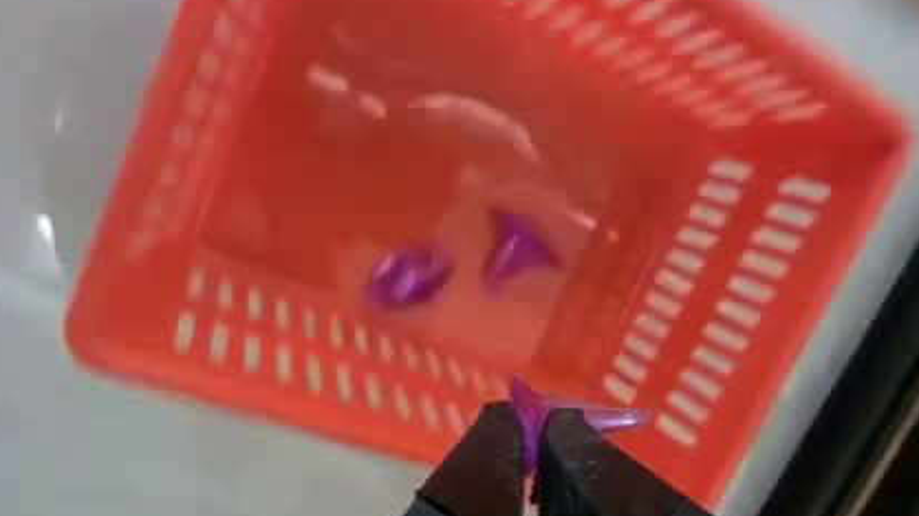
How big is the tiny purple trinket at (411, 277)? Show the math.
Physical size ≈ 2.2 cm
Edges: (371, 277), (450, 277)
Size in the image = 450 - 371 = 79 px
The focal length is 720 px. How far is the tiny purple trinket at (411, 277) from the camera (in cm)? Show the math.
Depth = focal length × physical size / size in the image = 720 × 2.2 / 79 = 20.1 cm
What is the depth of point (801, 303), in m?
0.175
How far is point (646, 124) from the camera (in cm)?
20.3
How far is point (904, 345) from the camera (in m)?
0.250
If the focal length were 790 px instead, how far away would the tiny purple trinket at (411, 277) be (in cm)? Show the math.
Depth = focal length × physical size / size in the image = 790 × 2.2 / 79 = 22.0 cm
